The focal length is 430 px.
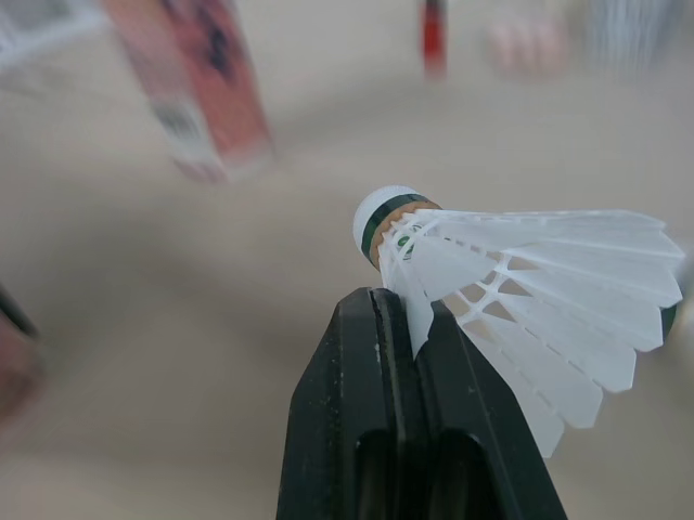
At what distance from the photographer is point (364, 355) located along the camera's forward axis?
2.55 inches

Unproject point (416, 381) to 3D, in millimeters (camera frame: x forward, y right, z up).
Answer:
(64, 10, -18)

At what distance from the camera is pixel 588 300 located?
0.356ft

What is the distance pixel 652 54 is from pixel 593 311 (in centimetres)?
31.5

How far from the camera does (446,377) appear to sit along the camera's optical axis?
0.204 feet

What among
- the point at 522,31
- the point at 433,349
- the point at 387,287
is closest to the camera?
the point at 433,349

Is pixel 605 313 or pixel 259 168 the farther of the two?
pixel 259 168

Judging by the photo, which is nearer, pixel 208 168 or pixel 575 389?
pixel 575 389

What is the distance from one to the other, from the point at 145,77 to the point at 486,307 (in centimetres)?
22.9

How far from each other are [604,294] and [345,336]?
7.9cm

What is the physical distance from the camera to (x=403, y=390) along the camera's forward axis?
6.2 centimetres

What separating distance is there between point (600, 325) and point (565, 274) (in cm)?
1.7

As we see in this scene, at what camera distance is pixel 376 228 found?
0.11m

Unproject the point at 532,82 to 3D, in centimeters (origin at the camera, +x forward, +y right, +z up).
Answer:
(31.0, 13.7, 13.3)

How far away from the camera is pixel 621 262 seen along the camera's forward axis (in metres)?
0.11

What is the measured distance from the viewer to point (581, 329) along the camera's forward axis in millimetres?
109

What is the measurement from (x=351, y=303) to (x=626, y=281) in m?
0.08

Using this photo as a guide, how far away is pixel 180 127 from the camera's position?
0.27 meters

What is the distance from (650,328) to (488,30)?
0.35 m

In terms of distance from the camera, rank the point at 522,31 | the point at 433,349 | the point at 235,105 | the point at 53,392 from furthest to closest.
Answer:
1. the point at 522,31
2. the point at 235,105
3. the point at 53,392
4. the point at 433,349

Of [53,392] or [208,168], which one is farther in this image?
[208,168]

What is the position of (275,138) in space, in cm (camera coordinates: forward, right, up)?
(30.0, -5.1, 8.8)

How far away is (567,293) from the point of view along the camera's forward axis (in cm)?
10.7
